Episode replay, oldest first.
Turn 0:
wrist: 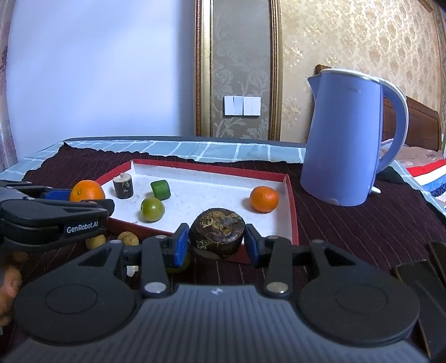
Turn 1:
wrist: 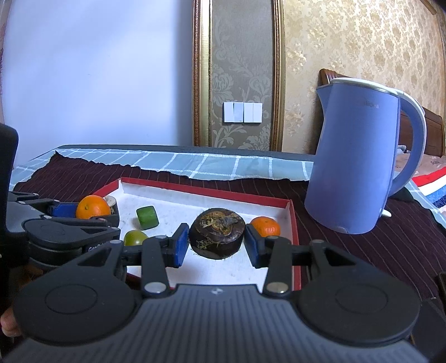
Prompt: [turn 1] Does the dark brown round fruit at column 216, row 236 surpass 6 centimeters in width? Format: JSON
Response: {"result": false}

